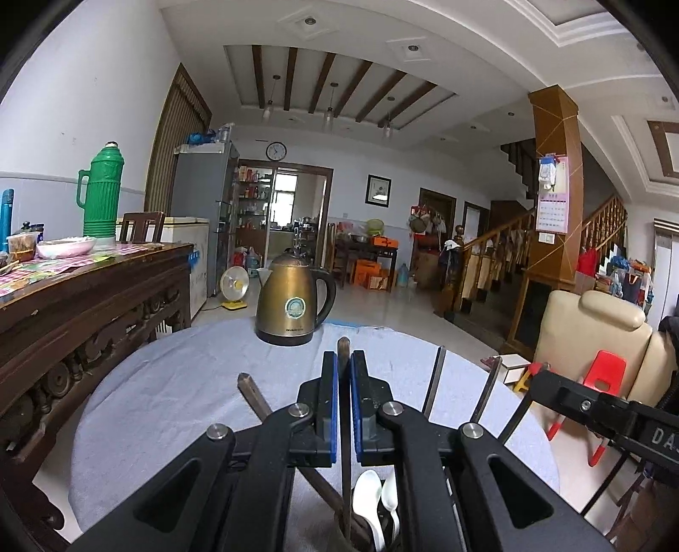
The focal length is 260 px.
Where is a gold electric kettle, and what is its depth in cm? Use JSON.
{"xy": [286, 319], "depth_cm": 61.9}
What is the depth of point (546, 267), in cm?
169.8
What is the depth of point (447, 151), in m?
4.518
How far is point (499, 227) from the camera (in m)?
3.082
